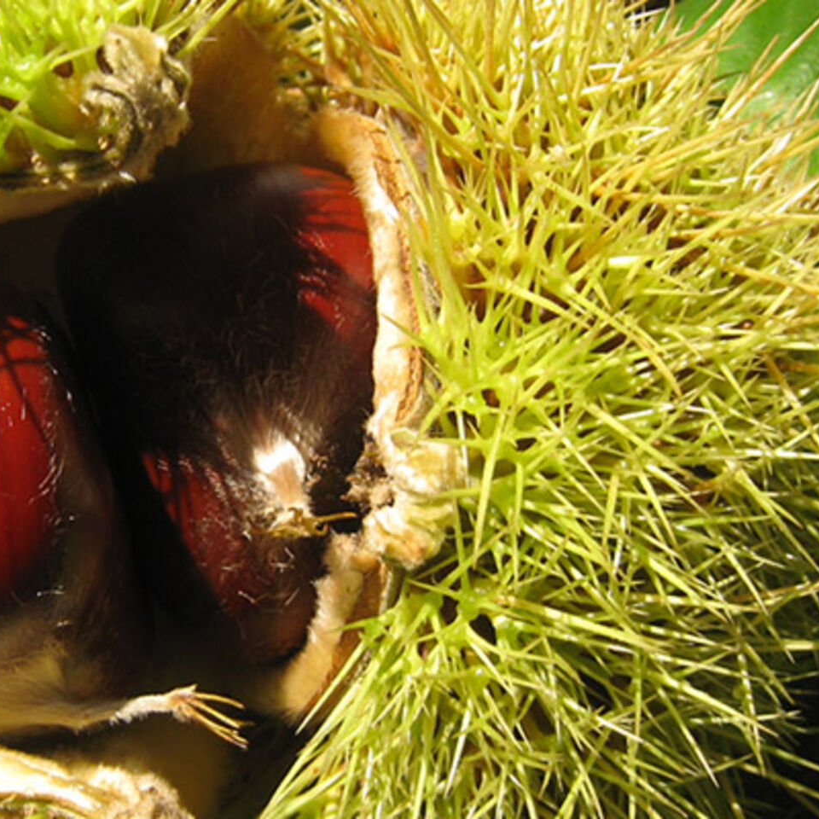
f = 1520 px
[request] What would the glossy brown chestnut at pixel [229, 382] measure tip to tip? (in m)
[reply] 0.028 m, roughly.
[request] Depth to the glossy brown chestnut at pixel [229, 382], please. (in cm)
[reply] Looks like 8.8 cm.
